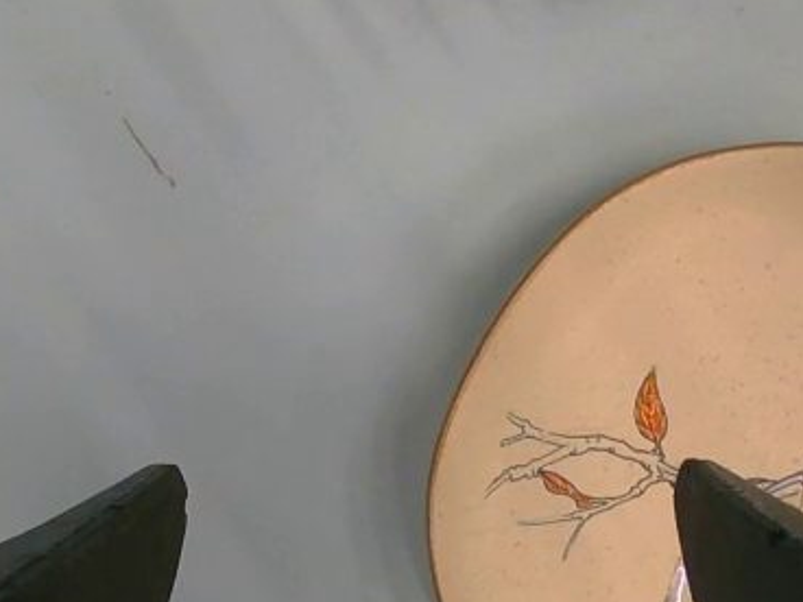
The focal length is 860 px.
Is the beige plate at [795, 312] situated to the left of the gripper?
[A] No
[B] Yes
A
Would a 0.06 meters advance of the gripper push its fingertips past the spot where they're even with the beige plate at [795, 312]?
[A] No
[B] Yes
A
